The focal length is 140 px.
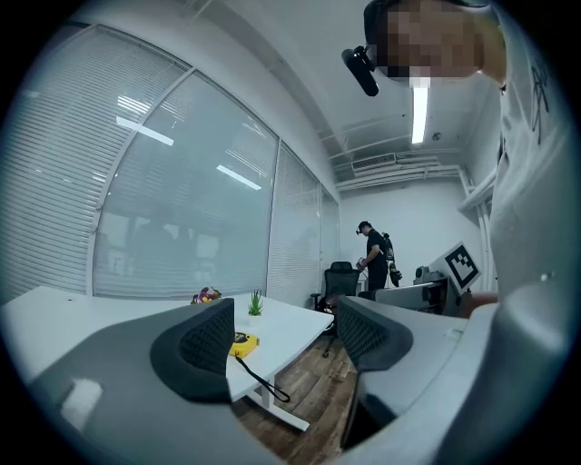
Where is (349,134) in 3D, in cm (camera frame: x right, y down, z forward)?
(114.2, -188.0, 220.2)

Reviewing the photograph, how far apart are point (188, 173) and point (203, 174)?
0.314 feet

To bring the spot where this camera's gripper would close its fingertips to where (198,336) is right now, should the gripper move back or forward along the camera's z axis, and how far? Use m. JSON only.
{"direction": "back", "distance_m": 0.058}

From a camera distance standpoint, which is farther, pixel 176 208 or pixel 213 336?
pixel 176 208

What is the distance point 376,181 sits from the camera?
2511 millimetres

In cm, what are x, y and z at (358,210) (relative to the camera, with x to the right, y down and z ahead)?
(157.1, -50.4, 294.6)

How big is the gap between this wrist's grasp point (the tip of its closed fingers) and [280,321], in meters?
0.507

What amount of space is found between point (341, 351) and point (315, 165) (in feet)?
8.461

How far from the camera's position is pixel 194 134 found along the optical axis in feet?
2.105

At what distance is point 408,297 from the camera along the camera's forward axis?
0.452 ft

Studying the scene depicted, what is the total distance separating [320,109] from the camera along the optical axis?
174.7 cm

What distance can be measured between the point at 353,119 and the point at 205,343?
295.9cm

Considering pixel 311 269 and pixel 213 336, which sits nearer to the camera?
pixel 213 336

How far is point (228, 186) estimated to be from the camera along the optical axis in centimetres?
85.5

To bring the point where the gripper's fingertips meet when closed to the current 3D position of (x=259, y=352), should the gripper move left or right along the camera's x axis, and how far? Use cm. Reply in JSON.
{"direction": "left", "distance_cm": 8.9}

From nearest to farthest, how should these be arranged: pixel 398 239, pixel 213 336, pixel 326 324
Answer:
pixel 213 336
pixel 326 324
pixel 398 239

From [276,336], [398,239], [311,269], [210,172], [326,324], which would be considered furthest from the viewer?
[398,239]

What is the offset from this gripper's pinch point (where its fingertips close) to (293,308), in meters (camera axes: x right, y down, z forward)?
(0.013, 0.359, 0.574)

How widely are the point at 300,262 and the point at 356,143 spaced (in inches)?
105.03

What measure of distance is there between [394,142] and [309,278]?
3.109 m

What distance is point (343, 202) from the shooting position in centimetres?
316.6

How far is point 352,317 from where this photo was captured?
68mm

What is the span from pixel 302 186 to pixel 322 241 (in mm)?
884

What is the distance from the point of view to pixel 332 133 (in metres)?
2.327

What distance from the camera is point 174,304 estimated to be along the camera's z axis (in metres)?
0.479

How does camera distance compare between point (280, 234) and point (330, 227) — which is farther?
point (330, 227)

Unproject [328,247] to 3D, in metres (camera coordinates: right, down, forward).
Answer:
(0.645, 0.260, 2.252)
